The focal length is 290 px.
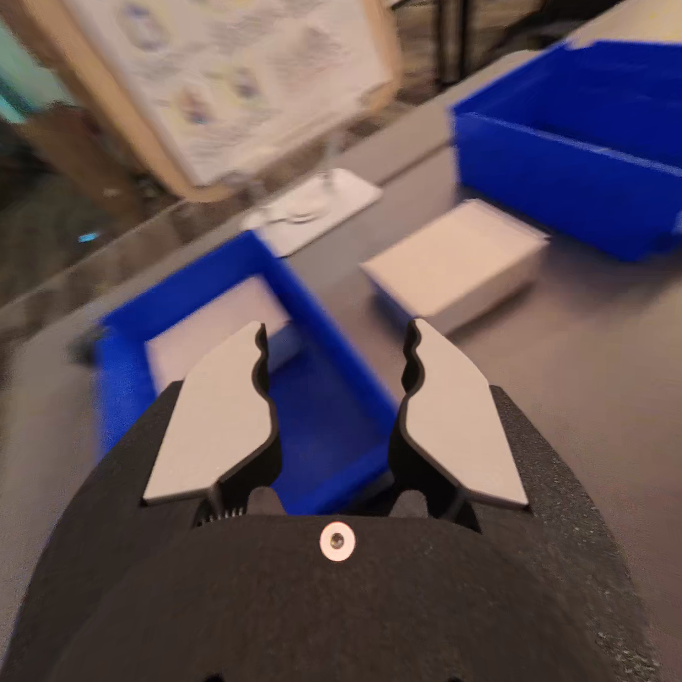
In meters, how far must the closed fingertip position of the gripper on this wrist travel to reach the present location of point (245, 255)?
0.27

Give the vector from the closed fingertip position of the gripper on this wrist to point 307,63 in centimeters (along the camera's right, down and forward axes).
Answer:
(-3.8, -32.0, 19.5)

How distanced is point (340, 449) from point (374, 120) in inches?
106.62

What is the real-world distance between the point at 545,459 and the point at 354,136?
105.29 inches

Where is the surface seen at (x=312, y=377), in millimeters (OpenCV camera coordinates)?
(-34, 43, 333)

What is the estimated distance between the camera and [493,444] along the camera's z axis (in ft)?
0.23

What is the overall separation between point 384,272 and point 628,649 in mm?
304

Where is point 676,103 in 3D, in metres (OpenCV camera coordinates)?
(0.402, -0.285, 0.342)

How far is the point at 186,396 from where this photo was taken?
0.08 metres

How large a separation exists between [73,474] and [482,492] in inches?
18.61

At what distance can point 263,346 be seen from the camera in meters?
0.11

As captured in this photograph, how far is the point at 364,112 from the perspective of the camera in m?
0.38

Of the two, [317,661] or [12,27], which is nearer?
[317,661]

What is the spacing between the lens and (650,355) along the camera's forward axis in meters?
0.26

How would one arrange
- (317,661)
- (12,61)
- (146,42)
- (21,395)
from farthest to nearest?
(12,61) → (21,395) → (146,42) → (317,661)

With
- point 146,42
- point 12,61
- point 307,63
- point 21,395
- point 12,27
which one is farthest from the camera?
point 12,61

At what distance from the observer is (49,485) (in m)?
0.35

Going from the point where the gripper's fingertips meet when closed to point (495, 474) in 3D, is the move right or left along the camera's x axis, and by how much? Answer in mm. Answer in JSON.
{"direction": "right", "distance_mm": 36}

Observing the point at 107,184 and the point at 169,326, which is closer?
the point at 169,326

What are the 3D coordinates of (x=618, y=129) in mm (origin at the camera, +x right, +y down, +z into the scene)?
(385, -293, 398)

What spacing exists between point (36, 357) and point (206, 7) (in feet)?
1.89

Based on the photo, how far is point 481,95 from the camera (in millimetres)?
390

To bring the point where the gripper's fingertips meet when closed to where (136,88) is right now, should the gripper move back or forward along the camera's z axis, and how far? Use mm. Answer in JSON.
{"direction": "forward", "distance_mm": 150}

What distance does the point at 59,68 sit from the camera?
187.3cm

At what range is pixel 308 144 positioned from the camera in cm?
36.5

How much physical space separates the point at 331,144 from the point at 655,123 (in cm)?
42.5

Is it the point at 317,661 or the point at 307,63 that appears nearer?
the point at 317,661
